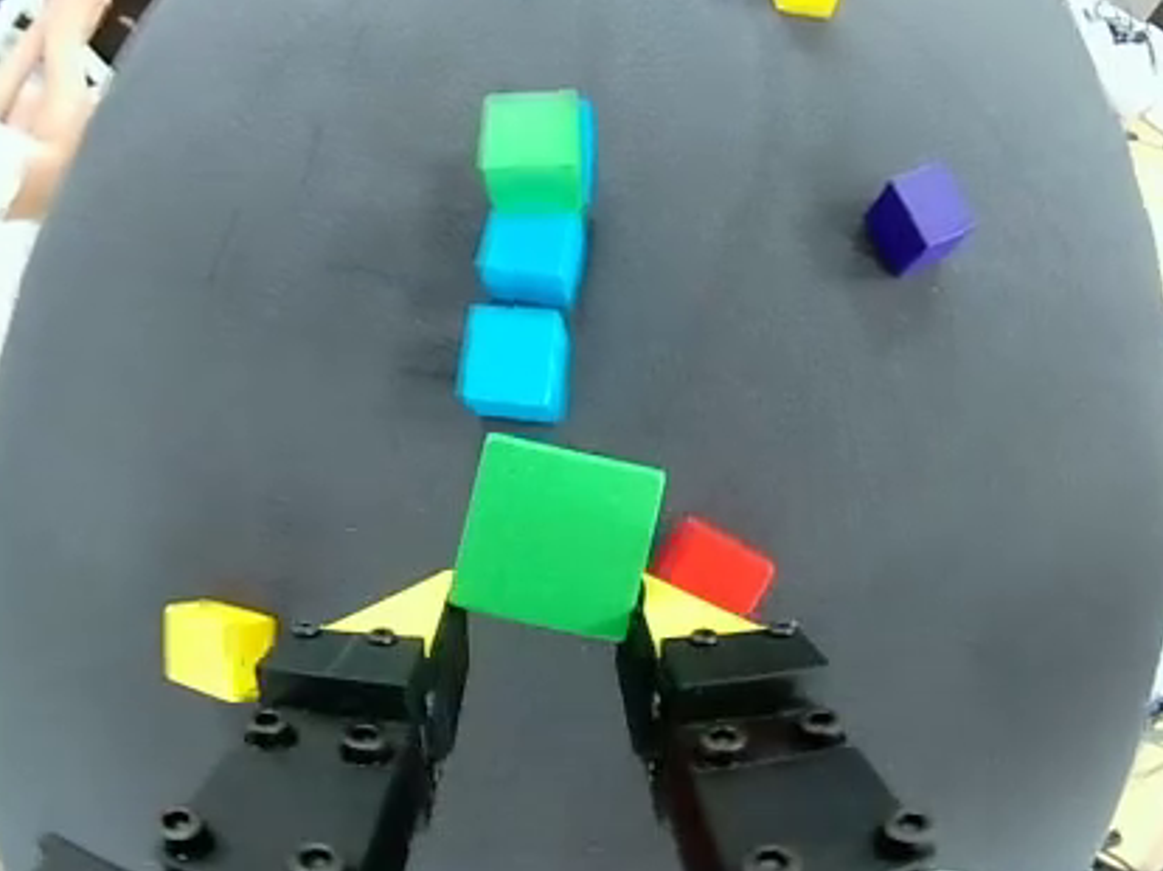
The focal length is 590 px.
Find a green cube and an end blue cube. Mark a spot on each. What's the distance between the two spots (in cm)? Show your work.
Green cube: pixel (560, 524), depth ≈ 9.2 cm
End blue cube: pixel (518, 344), depth ≈ 18.9 cm
Difference in the image plane ≈ 3.2 cm
Depth difference = 18.9 - 9.2 = 9.7 cm
Total distance = √(difference in the image plane² + depth difference²) = √(3.2² + 9.7²) = 10.2 cm
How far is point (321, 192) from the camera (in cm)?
24.9
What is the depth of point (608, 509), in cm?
9.3
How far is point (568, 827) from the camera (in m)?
0.17
